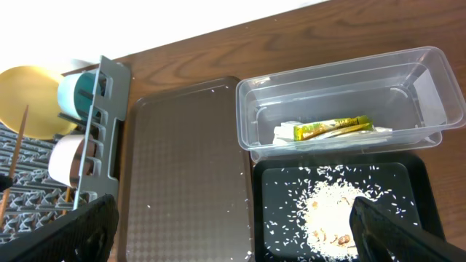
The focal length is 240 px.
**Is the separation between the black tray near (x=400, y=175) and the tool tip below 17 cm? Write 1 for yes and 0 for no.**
0

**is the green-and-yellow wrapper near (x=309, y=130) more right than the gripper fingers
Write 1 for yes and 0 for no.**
1

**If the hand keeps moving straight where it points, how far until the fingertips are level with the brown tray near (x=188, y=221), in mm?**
Estimated 283 mm.

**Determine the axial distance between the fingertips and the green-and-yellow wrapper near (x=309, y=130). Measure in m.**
0.32 m in the pointing direction.

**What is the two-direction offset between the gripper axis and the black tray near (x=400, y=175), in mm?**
Go 282 mm right and 160 mm down.

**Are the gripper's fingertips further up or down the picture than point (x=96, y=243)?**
In the picture, the gripper's fingertips appear further up.

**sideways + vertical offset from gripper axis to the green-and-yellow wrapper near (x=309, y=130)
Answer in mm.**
Go 140 mm right and 107 mm down.

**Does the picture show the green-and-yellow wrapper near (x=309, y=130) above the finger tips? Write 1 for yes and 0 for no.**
1.

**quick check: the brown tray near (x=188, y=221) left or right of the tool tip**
My answer: left.

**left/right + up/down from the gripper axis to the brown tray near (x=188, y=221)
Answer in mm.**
Move the gripper 88 mm left and 294 mm down.

